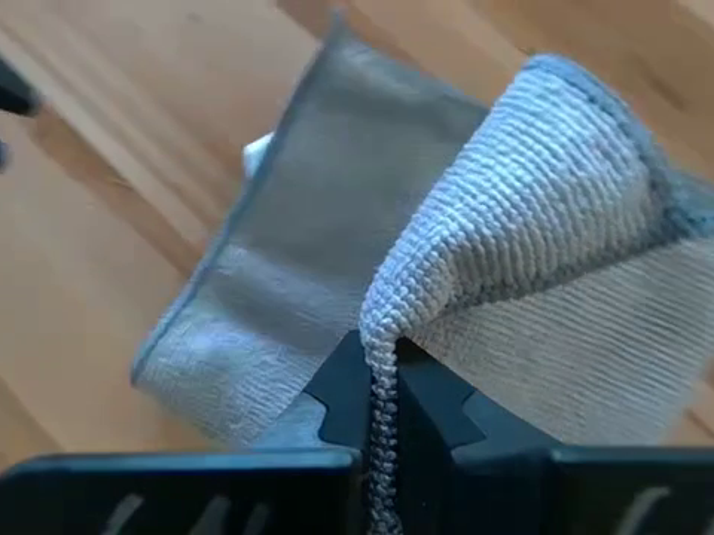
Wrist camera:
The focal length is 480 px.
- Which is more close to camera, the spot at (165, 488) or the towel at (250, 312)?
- the spot at (165, 488)
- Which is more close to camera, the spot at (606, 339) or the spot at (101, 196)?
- the spot at (606, 339)
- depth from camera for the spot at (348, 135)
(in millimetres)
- about 176mm
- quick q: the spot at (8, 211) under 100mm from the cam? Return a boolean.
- false
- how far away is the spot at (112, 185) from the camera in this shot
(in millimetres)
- about 184mm
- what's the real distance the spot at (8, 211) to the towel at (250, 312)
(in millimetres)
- about 110mm
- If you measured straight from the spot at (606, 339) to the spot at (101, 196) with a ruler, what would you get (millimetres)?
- about 188mm
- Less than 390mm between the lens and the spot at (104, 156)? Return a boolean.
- true
